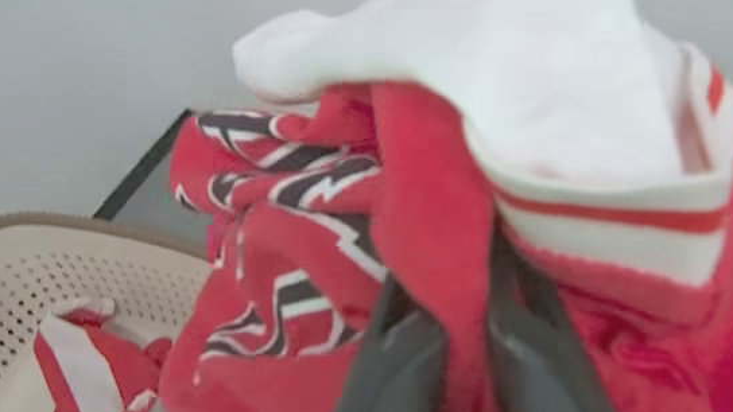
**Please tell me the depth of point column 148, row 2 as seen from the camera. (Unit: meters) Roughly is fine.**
0.72 meters

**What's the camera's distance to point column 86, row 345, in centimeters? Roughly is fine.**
63 centimeters

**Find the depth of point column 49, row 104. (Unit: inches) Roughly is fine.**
26 inches

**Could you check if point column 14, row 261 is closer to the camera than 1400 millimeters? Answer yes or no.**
Yes

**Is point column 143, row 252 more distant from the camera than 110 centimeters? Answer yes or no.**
No

